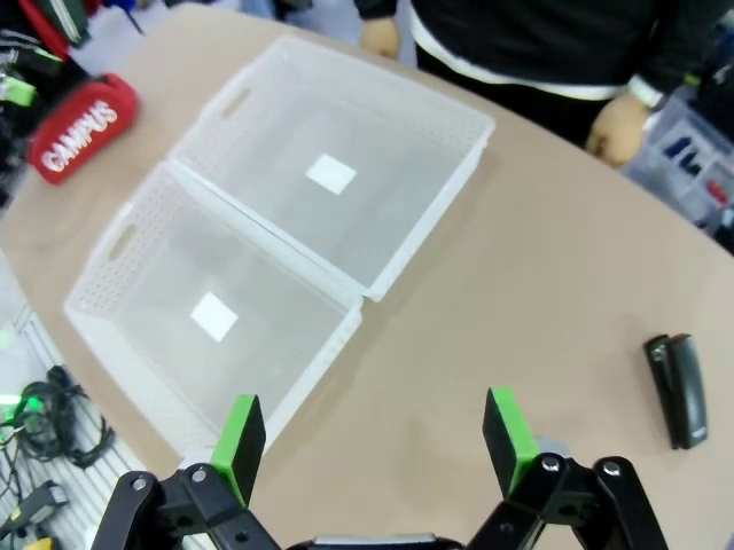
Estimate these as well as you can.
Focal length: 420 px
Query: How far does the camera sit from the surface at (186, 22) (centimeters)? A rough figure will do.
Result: 62 cm
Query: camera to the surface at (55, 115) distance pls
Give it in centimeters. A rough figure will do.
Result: 47 cm
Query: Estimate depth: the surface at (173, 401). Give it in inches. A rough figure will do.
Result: 16 in
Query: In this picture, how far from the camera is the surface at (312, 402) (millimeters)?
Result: 398 mm
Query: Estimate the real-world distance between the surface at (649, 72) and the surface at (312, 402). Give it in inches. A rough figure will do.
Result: 22 in
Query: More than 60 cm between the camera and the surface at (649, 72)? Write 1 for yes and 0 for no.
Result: 0
